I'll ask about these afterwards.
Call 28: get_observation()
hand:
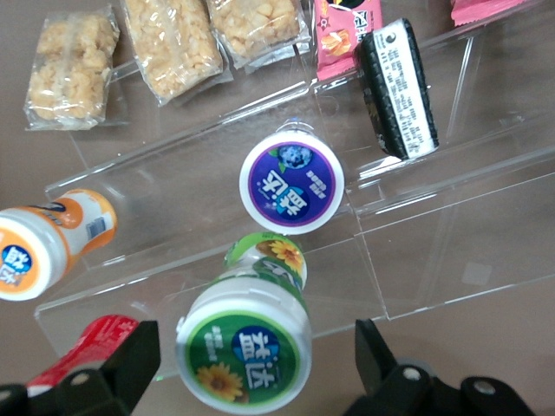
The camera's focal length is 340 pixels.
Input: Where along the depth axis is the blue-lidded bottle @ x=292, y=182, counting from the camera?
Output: Somewhere near 17.2 cm.
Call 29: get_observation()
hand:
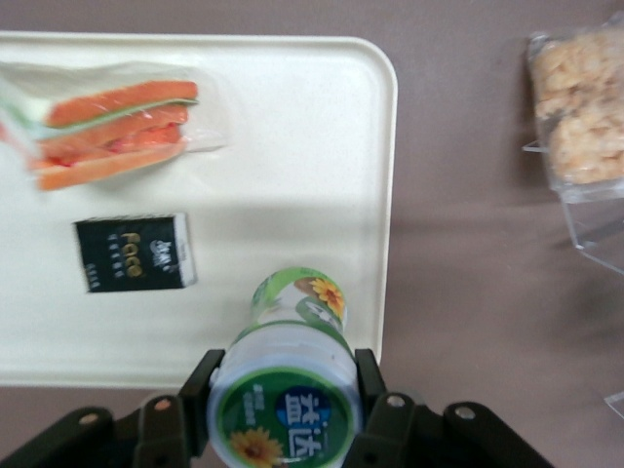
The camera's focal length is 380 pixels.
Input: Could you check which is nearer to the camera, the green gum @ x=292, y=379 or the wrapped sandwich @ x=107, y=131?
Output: Pretty sure it's the green gum.
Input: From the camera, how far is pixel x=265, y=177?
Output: Somewhere near 28.3 cm.
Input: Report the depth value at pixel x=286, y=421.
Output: Approximately 12.7 cm.
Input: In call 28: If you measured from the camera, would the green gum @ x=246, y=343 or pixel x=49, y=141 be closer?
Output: The green gum @ x=246, y=343, I think.
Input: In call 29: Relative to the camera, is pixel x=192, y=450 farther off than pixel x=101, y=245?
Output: No
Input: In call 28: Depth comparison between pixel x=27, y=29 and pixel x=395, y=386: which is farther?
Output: Pixel x=27, y=29, I'd say.
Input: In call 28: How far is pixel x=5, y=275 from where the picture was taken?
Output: I'd say 19.9 cm.
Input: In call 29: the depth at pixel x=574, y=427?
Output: 33.3 cm, roughly.
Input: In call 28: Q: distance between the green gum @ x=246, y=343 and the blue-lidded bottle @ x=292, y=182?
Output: Somewhere around 8.1 cm.
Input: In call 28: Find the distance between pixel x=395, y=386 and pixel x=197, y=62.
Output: About 26.9 cm.
